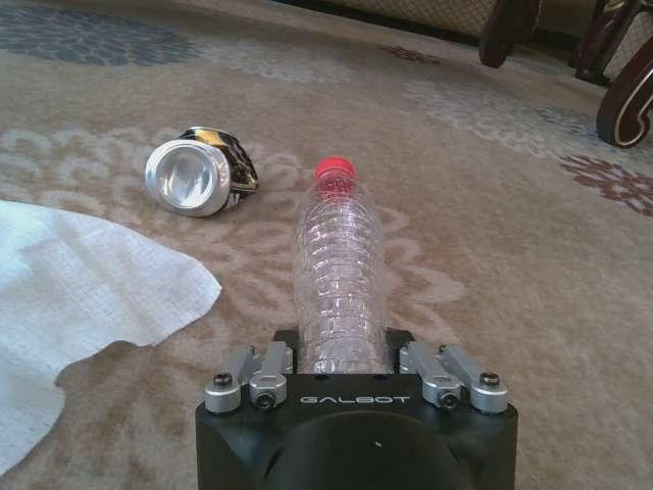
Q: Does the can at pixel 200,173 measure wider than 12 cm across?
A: Nope.
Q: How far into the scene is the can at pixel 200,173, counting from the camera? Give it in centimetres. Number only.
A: 31.0
